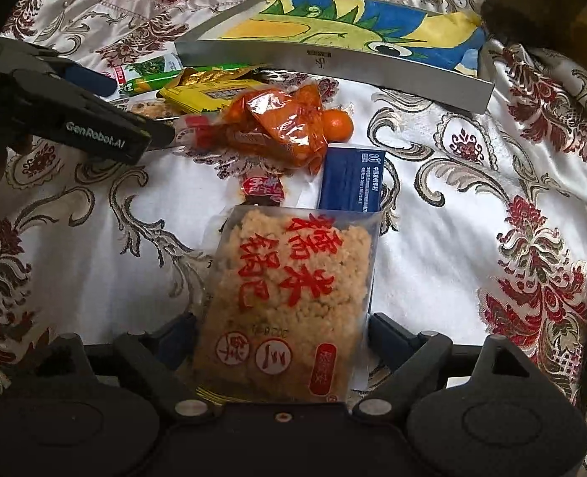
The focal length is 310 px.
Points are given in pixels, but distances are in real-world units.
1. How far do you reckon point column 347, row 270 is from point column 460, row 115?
Around 22.2cm.
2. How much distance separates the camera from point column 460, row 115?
Maybe 25.8cm.
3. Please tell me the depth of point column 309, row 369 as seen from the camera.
Roughly 12.2cm.
